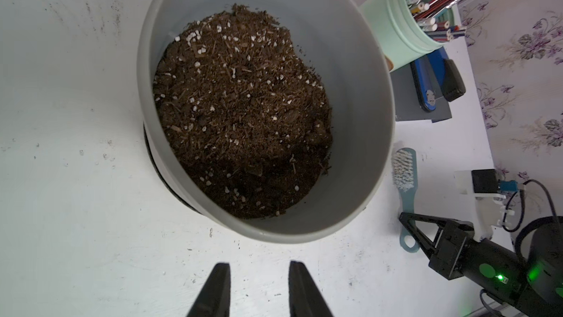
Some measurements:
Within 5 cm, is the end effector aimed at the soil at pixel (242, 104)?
yes
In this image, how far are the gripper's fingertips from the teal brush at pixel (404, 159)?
43.0 cm
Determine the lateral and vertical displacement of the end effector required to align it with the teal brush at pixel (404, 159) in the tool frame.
26.1 cm right and 14.2 cm down
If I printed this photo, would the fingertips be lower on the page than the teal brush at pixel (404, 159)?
yes
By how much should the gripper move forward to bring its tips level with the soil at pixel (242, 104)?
15.4 cm
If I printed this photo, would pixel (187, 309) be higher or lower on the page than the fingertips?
lower
